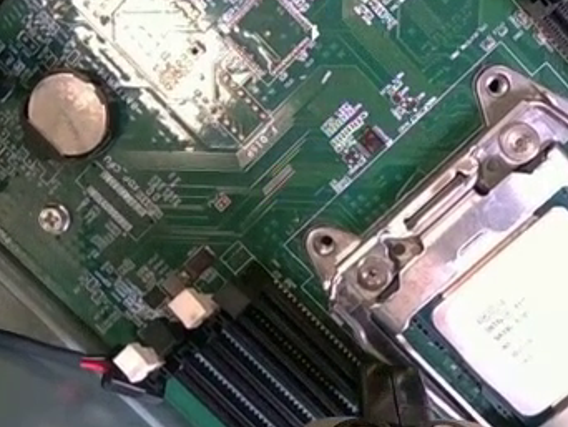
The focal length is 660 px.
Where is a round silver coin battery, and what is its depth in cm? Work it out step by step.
Location: (70, 112)
Endpoints: (39, 82), (101, 144)
Apparent size = √((101 - 39)² + (144 - 82)²) = 88 px
True size ≈ 2.1 cm
Distance from the camera = focal length · true size / apparent size = 660 · 2.1 / 88 = 15.8 cm
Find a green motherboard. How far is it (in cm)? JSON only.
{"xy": [356, 24], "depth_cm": 15.2}
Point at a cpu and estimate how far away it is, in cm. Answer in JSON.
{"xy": [553, 309], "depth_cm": 15.4}
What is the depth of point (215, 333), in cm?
15.9
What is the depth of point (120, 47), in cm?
15.8
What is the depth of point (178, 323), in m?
0.155
